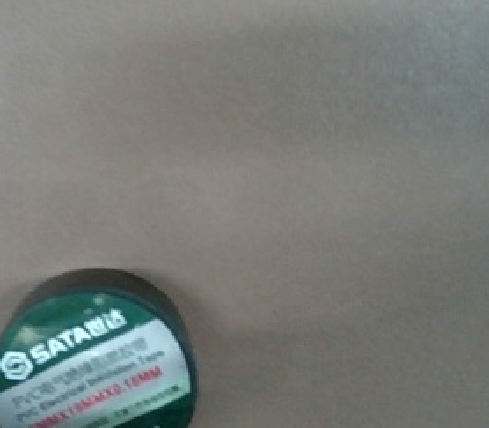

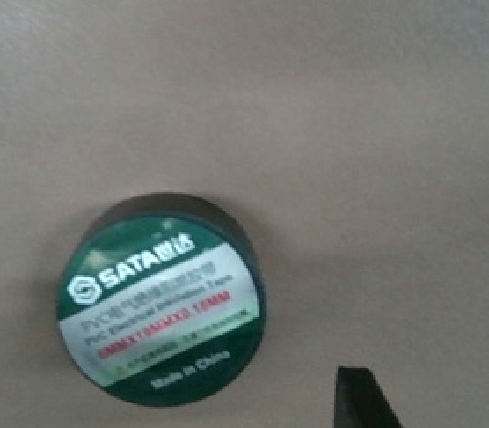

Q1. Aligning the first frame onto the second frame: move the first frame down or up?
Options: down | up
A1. up

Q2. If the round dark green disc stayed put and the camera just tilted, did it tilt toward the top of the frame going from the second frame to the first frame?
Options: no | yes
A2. yes

